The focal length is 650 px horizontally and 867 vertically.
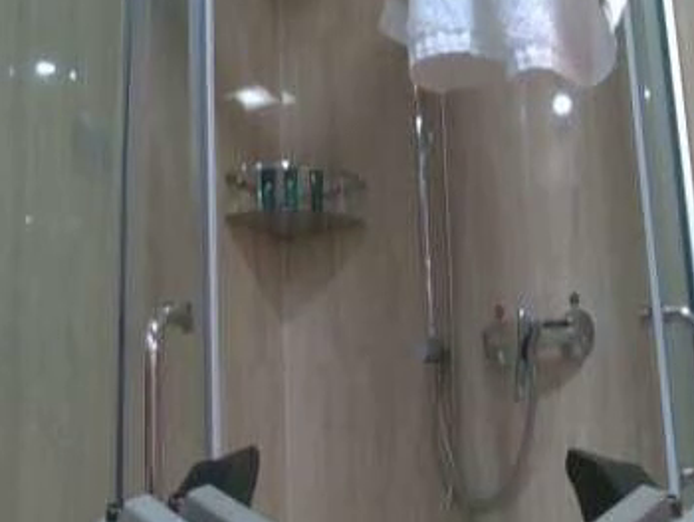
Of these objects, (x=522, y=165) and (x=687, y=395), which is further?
(x=522, y=165)

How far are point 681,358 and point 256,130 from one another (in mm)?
969

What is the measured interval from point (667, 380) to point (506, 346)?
1.641 ft

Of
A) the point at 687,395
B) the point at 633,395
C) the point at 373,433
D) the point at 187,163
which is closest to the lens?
the point at 187,163

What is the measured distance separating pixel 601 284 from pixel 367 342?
1.537 ft

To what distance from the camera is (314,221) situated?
139.5 cm

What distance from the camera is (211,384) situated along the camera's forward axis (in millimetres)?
561

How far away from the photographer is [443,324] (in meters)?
1.258

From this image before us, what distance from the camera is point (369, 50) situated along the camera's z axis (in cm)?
141.3

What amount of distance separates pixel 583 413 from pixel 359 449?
445mm

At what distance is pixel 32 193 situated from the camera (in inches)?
27.06

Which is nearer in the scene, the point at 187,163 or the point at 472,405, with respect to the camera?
the point at 187,163

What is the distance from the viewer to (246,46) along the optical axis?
4.698ft

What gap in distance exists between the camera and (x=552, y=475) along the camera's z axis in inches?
44.06

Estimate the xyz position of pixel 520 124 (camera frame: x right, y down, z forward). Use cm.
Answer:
(34.3, -20.0, 123.7)

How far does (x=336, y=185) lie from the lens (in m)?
1.380

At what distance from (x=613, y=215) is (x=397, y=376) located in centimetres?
46.9

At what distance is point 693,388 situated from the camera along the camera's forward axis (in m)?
0.695

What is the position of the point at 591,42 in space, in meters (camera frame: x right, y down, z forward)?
(0.193, -0.128, 0.492)

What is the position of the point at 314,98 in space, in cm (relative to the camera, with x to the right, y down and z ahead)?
(-6.5, -27.8, 147.5)

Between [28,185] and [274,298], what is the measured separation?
77.4 centimetres

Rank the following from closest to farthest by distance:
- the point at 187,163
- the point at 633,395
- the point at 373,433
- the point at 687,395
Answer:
the point at 187,163
the point at 687,395
the point at 633,395
the point at 373,433

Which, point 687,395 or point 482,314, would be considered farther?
point 482,314
